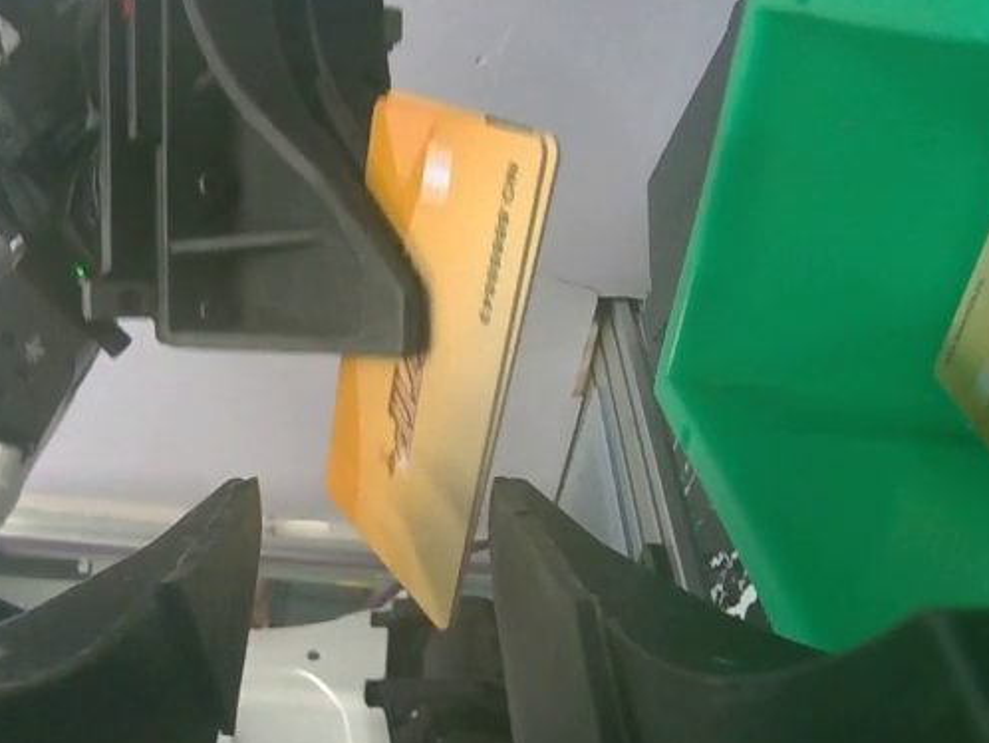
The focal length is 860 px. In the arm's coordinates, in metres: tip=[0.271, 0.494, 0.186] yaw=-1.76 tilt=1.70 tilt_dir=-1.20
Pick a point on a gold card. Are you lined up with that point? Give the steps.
Gold card: pixel (461, 169)
Where the gripper would land if lowered straight down: (441, 499)
Offset right in the image ≈ 0.053 m
Offset up in the image ≈ -0.015 m, ignoring height (the point only appears above the landing spot because of the viewpoint)
Image right, in the arm's axes = (cos(yaw), sin(yaw)) = (cos(-1.76), sin(-1.76)) = (-0.188, -0.982)
Image up, in the arm's axes = (-sin(yaw), cos(yaw)) = (0.982, -0.188)
Move = offset right · image right + offset up · image up = 0.053 · (-0.188, -0.982) + (-0.015) · (0.982, -0.188) = (-0.025, -0.049) m
Goal = tip + move = (0.271, 0.494) + (-0.025, -0.049) = (0.246, 0.445) m
Distance to move = √((-0.025)² + (-0.049)²) = 0.055 m
Lined up (within 0.02 m)? 0.055 ≥ 0.02, so no
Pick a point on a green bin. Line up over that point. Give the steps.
Green bin: pixel (900, 54)
Where the gripper would land if lowered straight down: (441, 499)
Offset right in the image ≈ 0.122 m
Offset up in the image ≈ 0.042 m
Image right, in the arm's axes = (cos(yaw), sin(yaw)) = (cos(-1.76), sin(-1.76)) = (-0.188, -0.982)
Image up, in the arm's axes = (-sin(yaw), cos(yaw)) = (0.982, -0.188)
Move = offset right · image right + offset up · image up = 0.122 · (-0.188, -0.982) + 0.042 · (0.982, -0.188) = (0.018, -0.128) m
Goal = tip + move = (0.271, 0.494) + (0.018, -0.128) = (0.289, 0.366) m
Distance to move = √(0.018² + (-0.128)²) = 0.129 m
Already lined up (within 0.02 m)? 0.129 ≥ 0.02, so no
